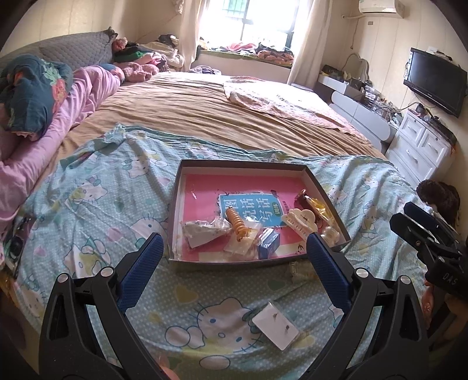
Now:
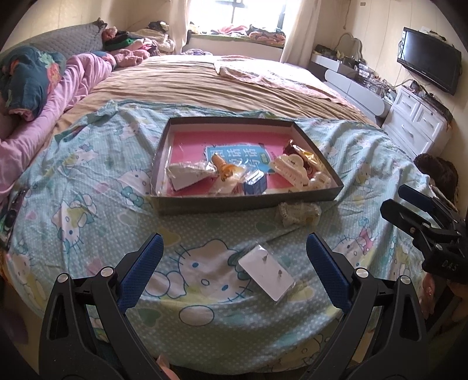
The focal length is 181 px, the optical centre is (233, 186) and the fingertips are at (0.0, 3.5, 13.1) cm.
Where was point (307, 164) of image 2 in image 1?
[318, 217]
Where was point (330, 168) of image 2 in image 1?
[339, 221]
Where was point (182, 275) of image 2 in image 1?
[201, 330]
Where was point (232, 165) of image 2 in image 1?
[247, 227]
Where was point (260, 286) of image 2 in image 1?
[269, 339]
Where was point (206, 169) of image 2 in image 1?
[221, 227]
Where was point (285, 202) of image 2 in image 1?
[295, 261]
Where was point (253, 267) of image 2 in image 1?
[265, 323]
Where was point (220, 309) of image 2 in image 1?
[236, 358]
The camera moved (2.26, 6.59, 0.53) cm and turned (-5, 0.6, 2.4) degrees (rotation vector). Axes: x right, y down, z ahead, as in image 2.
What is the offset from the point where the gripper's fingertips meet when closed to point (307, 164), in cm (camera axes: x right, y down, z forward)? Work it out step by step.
Same point in image 1: (318, 217)
Lens distortion: too large to triangulate
Estimated depth ≈ 31.3 cm
Right of the camera ≈ 13.7 cm
Down from the camera ≈ -4.1 cm
From the fingertips = (right, down, depth) - fingertips = (13.7, -4.1, 31.3) - (0.0, 3.5, 13.1) = (13.7, -7.6, 18.2) cm
Between the fingers? no
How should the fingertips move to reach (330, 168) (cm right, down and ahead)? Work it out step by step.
Same point in image 1: (339, 221)
Lens distortion: too large to triangulate
Estimated depth ≈ 30.4 cm
Right of the camera ≈ 18.2 cm
Down from the camera ≈ -3.4 cm
From the fingertips = (right, down, depth) - fingertips = (18.2, -3.4, 30.4) - (0.0, 3.5, 13.1) = (18.2, -6.9, 17.3) cm
Between the fingers? no
